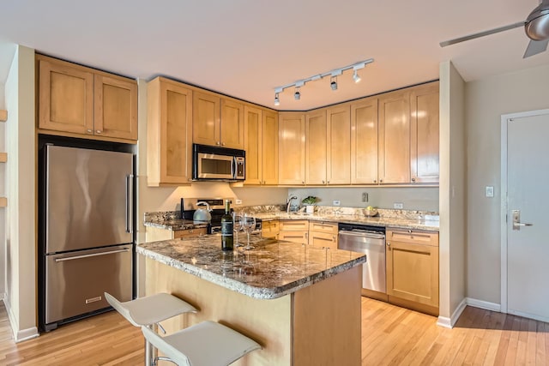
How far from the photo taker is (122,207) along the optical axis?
3223mm

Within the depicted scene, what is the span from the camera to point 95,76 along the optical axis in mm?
3053

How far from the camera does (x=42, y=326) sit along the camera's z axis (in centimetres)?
276

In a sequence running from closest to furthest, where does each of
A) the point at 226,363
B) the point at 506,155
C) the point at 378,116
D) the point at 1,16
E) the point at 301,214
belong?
the point at 226,363 → the point at 1,16 → the point at 506,155 → the point at 378,116 → the point at 301,214

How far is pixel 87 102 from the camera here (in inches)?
118

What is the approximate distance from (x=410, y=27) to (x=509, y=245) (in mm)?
2519

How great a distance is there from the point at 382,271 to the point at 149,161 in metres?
2.95

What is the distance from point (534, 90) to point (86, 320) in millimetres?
5114

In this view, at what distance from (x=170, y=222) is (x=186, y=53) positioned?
1.89m

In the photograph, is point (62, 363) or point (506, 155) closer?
point (62, 363)

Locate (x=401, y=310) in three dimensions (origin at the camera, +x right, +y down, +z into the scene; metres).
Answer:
(1.38, 1.39, 3.25)

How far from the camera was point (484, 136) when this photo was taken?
11.0ft

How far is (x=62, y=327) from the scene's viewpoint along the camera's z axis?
2838 millimetres

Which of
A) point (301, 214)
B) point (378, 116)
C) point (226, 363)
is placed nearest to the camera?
point (226, 363)

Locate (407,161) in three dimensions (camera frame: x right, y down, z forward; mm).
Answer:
(1590, -257, 3578)

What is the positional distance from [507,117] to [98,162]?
4.33m

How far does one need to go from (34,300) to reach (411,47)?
13.1ft

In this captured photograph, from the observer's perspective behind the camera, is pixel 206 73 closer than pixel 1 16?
No

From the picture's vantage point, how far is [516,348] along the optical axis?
8.07 ft

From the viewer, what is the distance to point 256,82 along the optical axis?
3.48 meters

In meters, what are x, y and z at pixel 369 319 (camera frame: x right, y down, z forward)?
(0.97, 1.39, 3.04)

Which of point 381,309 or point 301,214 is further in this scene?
point 301,214

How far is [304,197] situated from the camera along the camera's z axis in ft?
16.7
